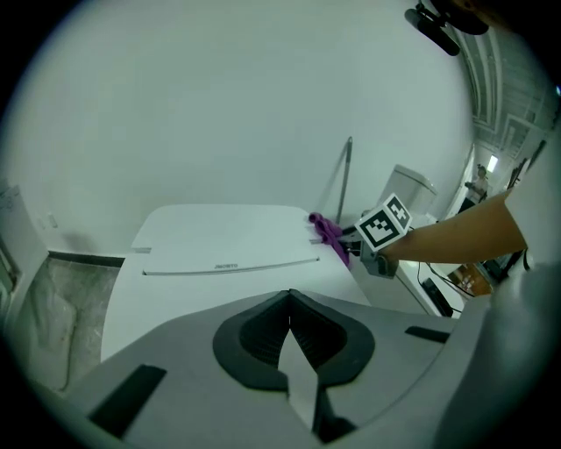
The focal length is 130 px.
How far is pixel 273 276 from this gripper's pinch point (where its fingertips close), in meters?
0.11

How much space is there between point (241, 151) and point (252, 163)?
6.2cm

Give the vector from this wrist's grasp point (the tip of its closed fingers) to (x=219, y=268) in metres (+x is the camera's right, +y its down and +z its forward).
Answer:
(-0.110, 0.017, 0.084)

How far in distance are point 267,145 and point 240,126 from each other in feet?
0.38

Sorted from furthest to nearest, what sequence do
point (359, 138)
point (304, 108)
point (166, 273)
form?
point (359, 138) → point (304, 108) → point (166, 273)

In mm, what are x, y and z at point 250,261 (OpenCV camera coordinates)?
(-58, 64, 220)

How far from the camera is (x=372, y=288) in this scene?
1.570 feet

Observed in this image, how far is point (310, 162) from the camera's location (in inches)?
20.84

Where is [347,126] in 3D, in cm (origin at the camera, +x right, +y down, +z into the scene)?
(27.9, -43.1, 46.7)

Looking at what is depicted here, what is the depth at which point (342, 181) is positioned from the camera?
63.0 centimetres

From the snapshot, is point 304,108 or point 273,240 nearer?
point 273,240

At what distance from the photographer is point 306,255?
0.26 meters

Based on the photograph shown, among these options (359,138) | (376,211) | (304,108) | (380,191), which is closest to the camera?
(376,211)

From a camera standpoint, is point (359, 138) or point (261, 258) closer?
point (261, 258)

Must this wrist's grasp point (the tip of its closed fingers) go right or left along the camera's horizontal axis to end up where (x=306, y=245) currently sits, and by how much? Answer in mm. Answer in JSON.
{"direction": "right", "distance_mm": 41}

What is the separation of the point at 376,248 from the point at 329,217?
0.55m

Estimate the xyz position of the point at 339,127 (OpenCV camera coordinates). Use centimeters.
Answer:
(23.8, -41.5, 46.3)

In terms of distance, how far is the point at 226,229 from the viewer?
0.26 m

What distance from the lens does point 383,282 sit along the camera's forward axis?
0.43 m

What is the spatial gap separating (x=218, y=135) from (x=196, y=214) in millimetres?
298

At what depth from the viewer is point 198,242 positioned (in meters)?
0.22

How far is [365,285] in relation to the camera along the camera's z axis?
20.63 inches

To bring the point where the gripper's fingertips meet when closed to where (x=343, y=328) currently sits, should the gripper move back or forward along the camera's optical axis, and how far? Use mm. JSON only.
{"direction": "back", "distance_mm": 57}

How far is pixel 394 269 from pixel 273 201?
1.649 ft

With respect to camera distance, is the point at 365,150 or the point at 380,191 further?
the point at 380,191

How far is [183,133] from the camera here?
32.8 cm

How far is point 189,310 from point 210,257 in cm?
9.2
